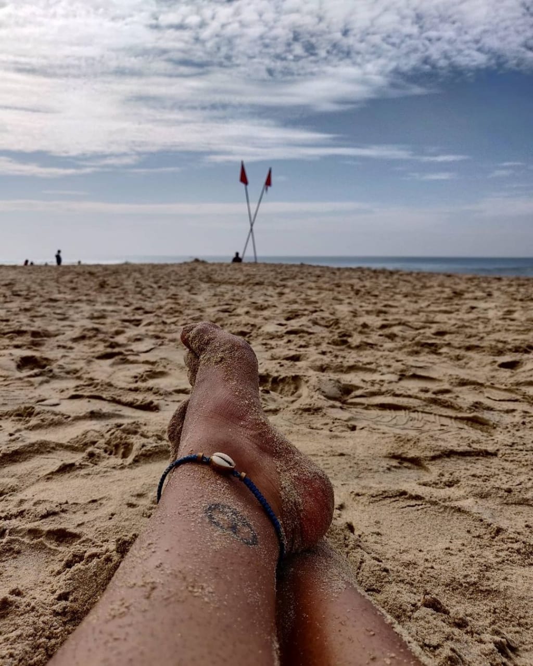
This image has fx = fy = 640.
Q1. Which is closer to where the photo was taken from, the surface at (65, 524) or the surface at (235, 572)?
A1. It looks like the surface at (235, 572) is nearer.

Q2. How far do you reckon the surface at (519, 547) is from the anklet bracelet at (228, 469)? No need to be exact.
A2. I'd say 20 cm.

Q3. From where the camera stands, is the surface at (468, 451) or the anklet bracelet closer?
A3. Pretty sure it's the anklet bracelet.

